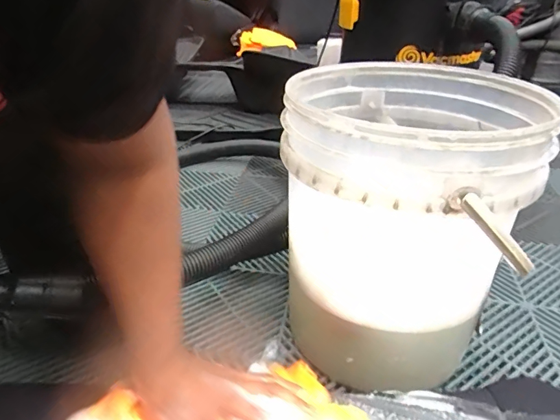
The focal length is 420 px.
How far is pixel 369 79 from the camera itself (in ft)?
2.061

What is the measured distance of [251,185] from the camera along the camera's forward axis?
1115 mm

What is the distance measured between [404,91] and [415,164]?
279mm

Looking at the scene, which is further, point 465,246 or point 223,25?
point 223,25

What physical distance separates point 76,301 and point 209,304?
0.279m

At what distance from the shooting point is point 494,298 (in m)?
0.749

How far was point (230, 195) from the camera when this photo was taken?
1075 mm

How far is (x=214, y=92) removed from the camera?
197.3cm

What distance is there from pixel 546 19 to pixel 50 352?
1.733m

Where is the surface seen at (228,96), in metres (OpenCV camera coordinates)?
(-0.228, -0.499, 1.851)

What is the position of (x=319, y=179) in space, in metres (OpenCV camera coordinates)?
(0.041, -0.032, 0.441)

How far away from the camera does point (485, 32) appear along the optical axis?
2.518 feet

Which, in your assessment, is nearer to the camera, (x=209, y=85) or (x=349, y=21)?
(x=349, y=21)

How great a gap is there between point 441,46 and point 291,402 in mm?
768

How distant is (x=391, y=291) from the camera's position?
48.0cm

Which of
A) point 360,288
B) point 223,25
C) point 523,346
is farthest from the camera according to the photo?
point 223,25

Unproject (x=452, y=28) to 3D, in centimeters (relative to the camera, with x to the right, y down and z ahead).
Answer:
(33.1, -35.0, 82.1)

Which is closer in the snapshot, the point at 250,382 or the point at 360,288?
the point at 250,382

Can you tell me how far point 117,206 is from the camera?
1.288 feet

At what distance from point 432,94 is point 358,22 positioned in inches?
15.53

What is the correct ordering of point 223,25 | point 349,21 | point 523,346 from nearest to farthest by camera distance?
point 523,346 < point 349,21 < point 223,25

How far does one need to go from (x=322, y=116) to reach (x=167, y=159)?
0.512 ft

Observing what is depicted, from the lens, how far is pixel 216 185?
1123mm
